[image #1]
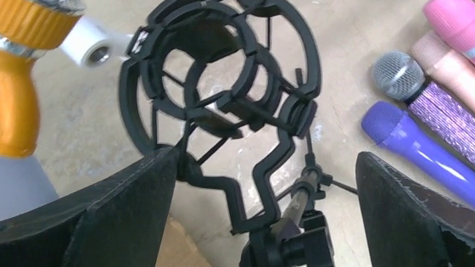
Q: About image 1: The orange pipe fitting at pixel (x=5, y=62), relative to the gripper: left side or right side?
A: left
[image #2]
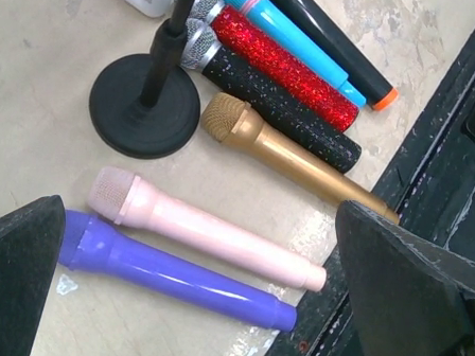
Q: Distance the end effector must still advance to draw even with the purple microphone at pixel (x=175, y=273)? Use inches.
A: 3.5 inches
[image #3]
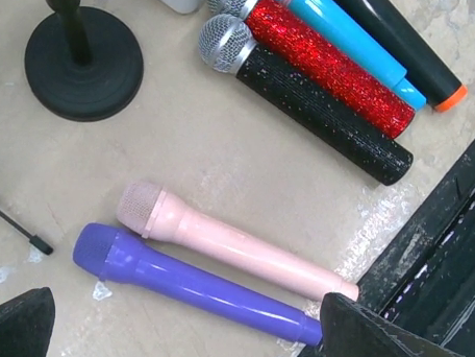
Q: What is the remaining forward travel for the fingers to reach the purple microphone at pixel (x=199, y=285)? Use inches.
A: 5.6 inches
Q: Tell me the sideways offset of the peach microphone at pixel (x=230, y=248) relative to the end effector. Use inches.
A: right: 1.0 inches
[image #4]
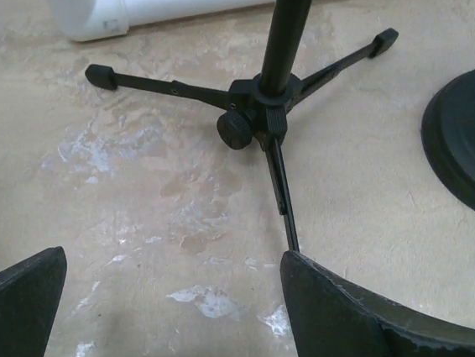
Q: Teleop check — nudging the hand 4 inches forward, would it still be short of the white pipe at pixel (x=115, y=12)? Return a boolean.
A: true
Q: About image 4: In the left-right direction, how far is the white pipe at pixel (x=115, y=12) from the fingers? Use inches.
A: left: 1.8 inches
